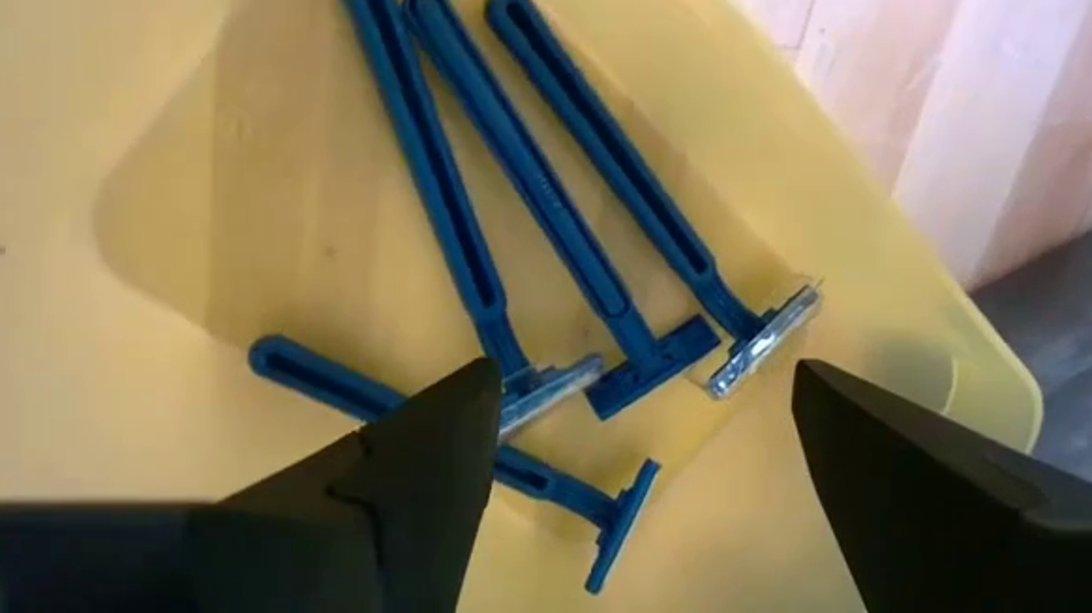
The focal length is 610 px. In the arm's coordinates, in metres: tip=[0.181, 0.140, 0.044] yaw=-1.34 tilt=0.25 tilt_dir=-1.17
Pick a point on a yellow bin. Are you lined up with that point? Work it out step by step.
Yellow bin: at (181, 126)
Spot straight below the gripper: (590, 294)
Offset right in the picture ≈ -0.088 m
Offset up in the picture ≈ 0.041 m
Picture right, in the arm's axes = (cos(yaw), sin(yaw)) = (cos(-1.34), sin(-1.34)) = (0.229, -0.973)
Picture up, in the arm's axes = (-sin(yaw), cos(yaw)) = (0.973, 0.229)
Move = offset right × picture right + offset up × picture up = -0.088 × (0.229, -0.973) + 0.041 × (0.973, 0.229) = (0.020, 0.095) m
Goal = tip + move = (0.181, 0.140) + (0.020, 0.095) = (0.201, 0.235) m
Distance to move = √(0.020² + 0.095²) = 0.097 m
Lined up (within 0.02 m)? 0.097 ≥ 0.02, so no
